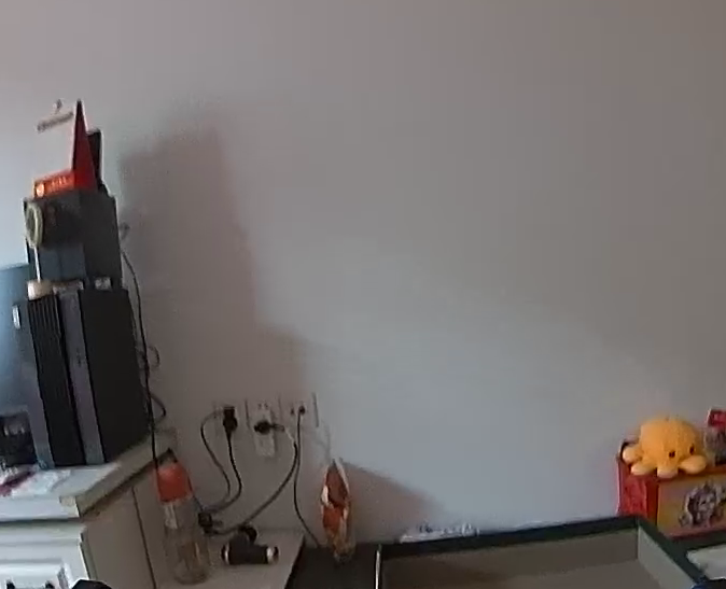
- Please report the distance between the lens and point [628, 169]. No need to be exact. Tell me briefly.
- That's 1.5m.
- Please report the distance between the lens and point [378, 398]. No need to be exact. Tell me briefly.
- That's 1.5m.
- Please report the distance between the lens and point [364, 392]. No need to be exact. Tell me briefly.
- That's 1.5m.
- Please report the distance between the lens and point [333, 420]. No need to be exact. Tell me briefly.
- That's 1.6m.
